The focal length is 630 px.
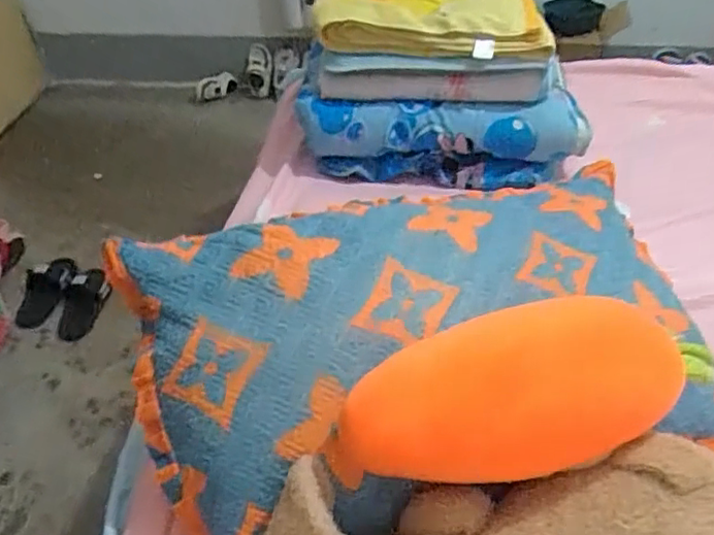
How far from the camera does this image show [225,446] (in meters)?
0.612

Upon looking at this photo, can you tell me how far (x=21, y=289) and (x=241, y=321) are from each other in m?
1.357

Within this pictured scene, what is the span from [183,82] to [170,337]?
7.749 feet

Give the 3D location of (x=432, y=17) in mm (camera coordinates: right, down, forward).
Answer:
(131, -428, 1094)

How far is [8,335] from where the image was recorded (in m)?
1.657

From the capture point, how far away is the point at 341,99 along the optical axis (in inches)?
44.65

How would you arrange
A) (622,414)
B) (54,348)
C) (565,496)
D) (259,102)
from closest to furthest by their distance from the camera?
(622,414) < (565,496) < (54,348) < (259,102)

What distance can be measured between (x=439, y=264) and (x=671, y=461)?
30.0 centimetres

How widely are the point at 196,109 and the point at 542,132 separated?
204.5 cm

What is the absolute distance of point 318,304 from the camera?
0.647 meters

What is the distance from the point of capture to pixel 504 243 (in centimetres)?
73.1

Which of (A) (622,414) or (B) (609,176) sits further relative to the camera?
(B) (609,176)

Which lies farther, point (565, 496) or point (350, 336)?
point (350, 336)

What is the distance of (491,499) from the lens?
1.833ft

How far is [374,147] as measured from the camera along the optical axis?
3.729 feet

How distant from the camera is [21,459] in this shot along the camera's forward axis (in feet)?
4.797

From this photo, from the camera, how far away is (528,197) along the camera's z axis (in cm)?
84.9

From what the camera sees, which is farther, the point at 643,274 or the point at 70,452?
the point at 70,452

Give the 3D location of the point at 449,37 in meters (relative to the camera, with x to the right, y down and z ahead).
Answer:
(0.155, -0.381, 1.060)

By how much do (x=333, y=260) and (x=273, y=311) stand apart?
0.281 ft

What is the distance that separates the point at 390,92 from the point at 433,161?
0.467 feet

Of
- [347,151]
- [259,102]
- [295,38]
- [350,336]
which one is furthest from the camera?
[259,102]

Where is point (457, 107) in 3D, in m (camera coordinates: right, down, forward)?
(0.177, -0.279, 1.109)
